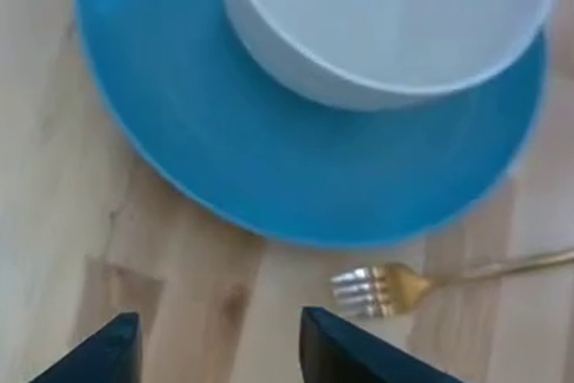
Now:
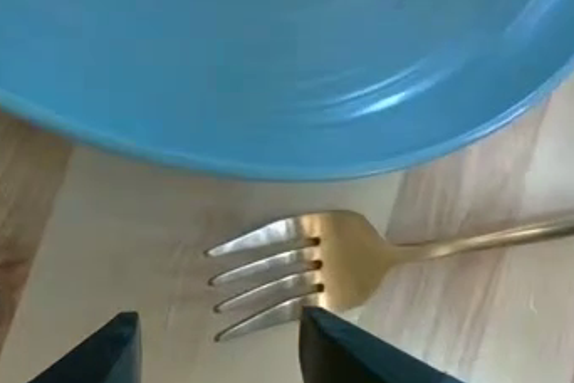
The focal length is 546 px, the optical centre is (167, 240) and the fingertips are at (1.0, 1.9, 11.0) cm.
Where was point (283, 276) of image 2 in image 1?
[366, 297]
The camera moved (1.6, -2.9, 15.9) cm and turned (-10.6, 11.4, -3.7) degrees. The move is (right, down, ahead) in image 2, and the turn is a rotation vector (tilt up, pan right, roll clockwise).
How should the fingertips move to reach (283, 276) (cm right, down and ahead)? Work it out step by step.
Match in image 1: (366, 297)
Lens distortion: small
Without the rotation = (366, 297) rotated by (10.6, -11.4, 3.7) degrees = (248, 204)
Shift in y = 204 - 276 = -72 px
Pixels from centre = 204 - 240 = -36 px
Depth = (focal length * move down - pixels from centre * move ahead) / shift = (546 * (-2.9) - (-36) * 15.9) / (-72) = (-1583.4 - (-572.4)) / (-72) = -1011 / (-72) = 14.0 cm
Right of the camera = (x - centre x) * depth / focal length = (283 - 167) * 14.0 / 546 = 3.0 cm
Down from the camera = (y - centre y) * depth / focal length = (276 - 240) * 14.0 / 546 = 0.9 cm
Offset = (right, down, depth) - fingertips = (3.0, 0.9, 14.0) - (1.0, 1.9, 11.0) = (2.0, -1.0, 3.0) cm
Between the fingers? no
